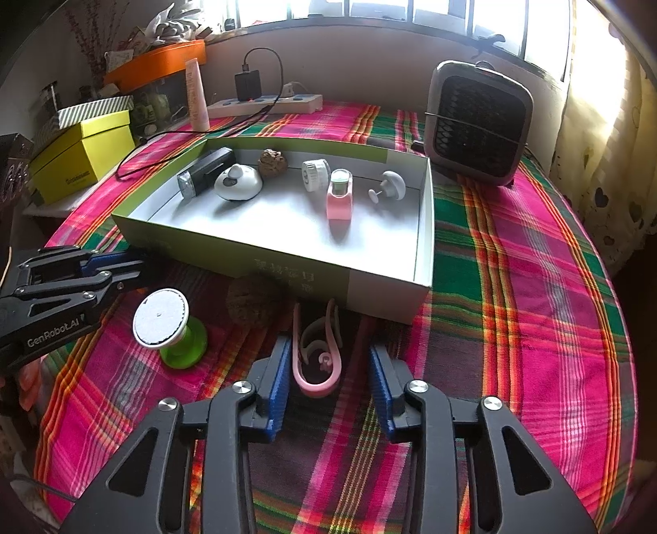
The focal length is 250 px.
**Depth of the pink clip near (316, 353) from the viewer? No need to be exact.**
About 12 cm.

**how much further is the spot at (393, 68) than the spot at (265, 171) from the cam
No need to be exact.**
About 19 cm.

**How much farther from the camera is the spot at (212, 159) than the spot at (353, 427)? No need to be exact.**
About 11 cm.

